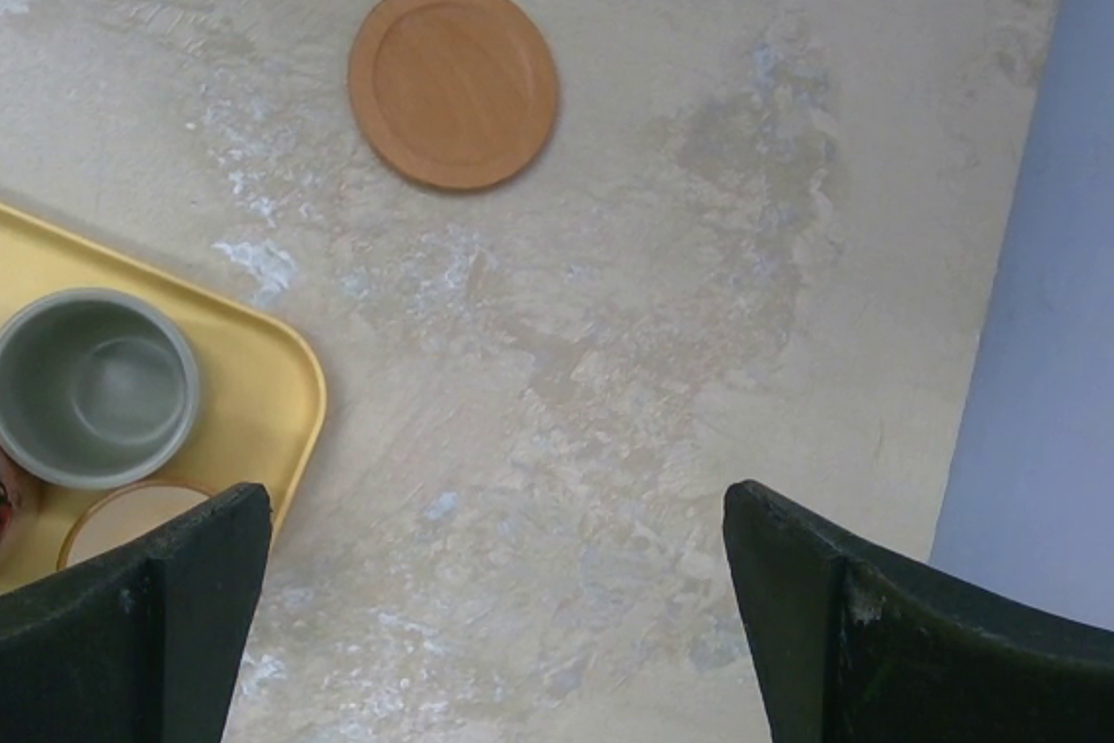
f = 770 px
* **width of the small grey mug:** 66 mm
